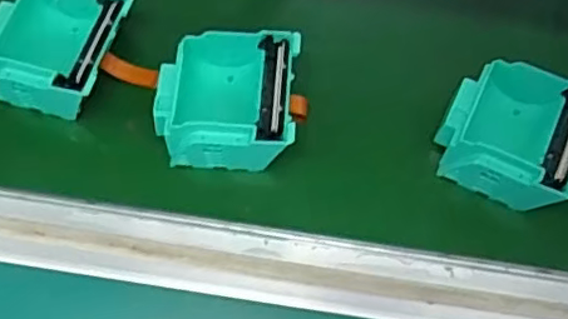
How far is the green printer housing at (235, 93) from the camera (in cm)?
40.9
